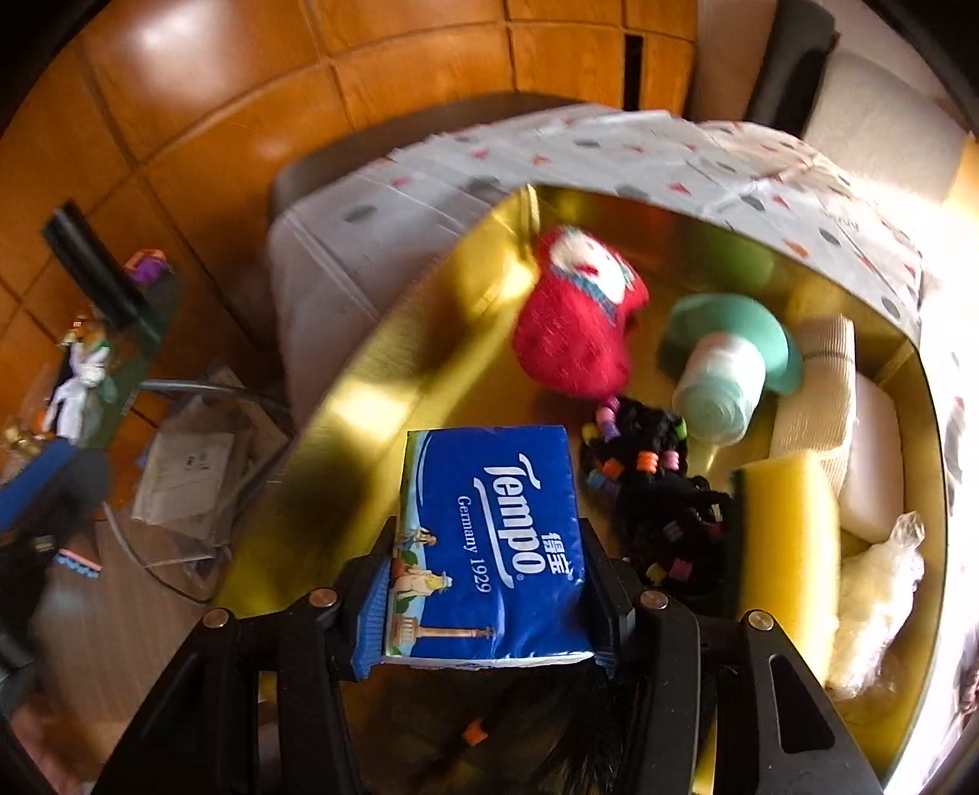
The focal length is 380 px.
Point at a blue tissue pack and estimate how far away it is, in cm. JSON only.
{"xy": [487, 564], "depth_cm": 9.1}
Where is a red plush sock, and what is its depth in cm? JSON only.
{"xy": [569, 335], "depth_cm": 14.2}
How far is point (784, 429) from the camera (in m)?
0.128
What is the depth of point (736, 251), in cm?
16.2
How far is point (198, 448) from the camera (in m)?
0.529
